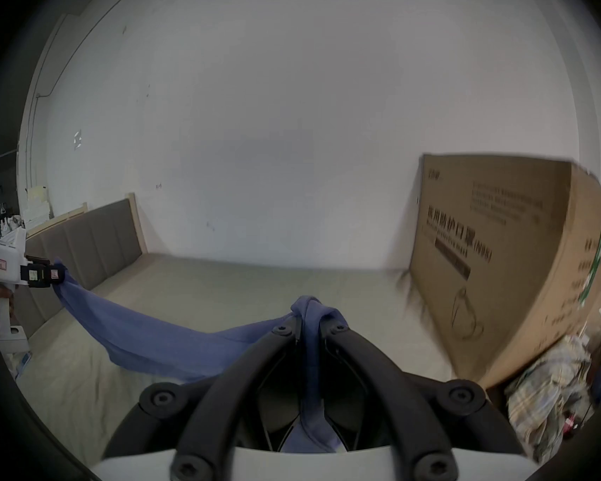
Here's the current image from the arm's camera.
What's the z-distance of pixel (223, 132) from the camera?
71.2 centimetres

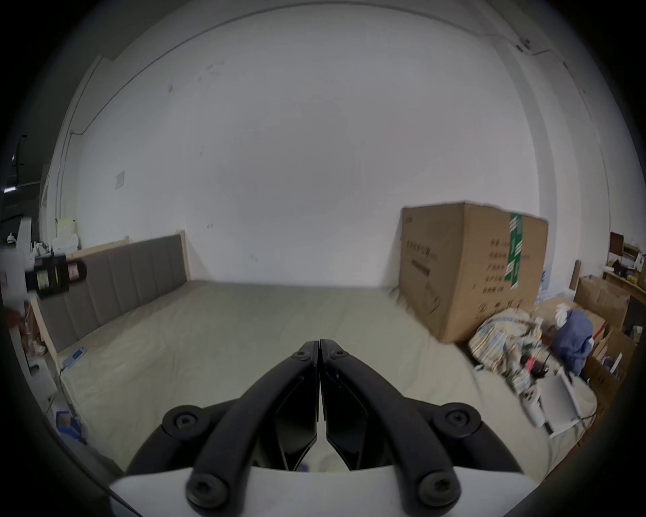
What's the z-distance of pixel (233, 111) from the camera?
96.9 centimetres

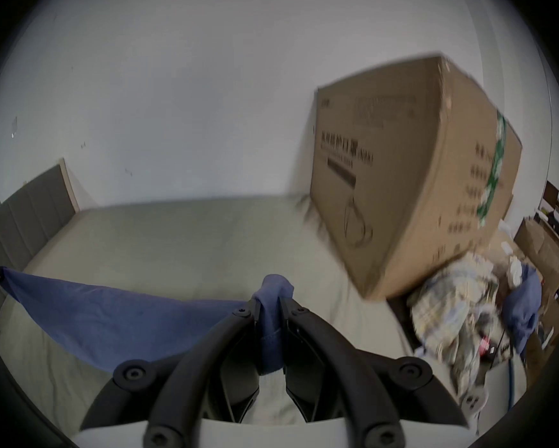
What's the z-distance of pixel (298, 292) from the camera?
38.0 centimetres

